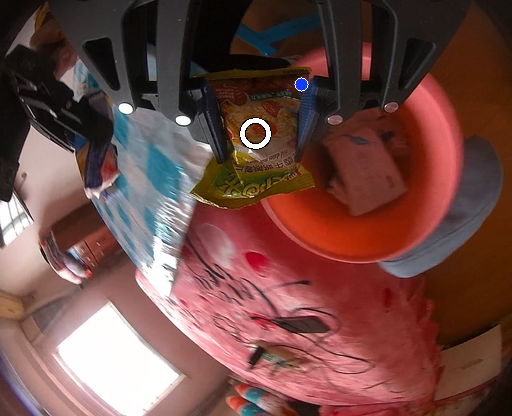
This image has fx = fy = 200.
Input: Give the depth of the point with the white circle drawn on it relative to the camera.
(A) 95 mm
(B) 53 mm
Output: A
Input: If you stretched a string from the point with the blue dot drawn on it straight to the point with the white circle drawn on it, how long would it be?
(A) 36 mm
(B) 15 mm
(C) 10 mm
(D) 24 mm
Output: A
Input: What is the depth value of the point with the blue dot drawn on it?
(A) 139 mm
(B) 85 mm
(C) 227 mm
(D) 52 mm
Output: B
